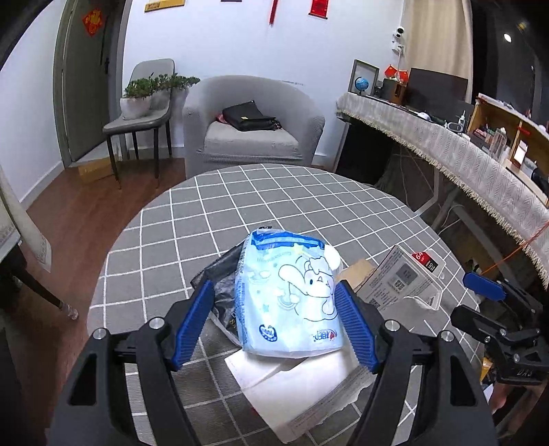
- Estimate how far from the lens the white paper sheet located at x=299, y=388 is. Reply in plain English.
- The camera is 8.3 cm from the white paper sheet located at x=299, y=388.
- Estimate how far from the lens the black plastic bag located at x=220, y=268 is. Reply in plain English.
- The camera is 13.3 cm from the black plastic bag located at x=220, y=268.
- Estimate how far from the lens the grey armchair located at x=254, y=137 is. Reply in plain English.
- The camera is 98.8 cm from the grey armchair located at x=254, y=137.
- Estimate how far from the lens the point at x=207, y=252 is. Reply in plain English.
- The camera is 20.3 cm from the point at x=207, y=252.
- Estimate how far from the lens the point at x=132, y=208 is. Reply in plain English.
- The camera is 99.6 cm from the point at x=132, y=208.
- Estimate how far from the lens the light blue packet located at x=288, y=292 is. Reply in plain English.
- The camera is 10.3 cm from the light blue packet located at x=288, y=292.
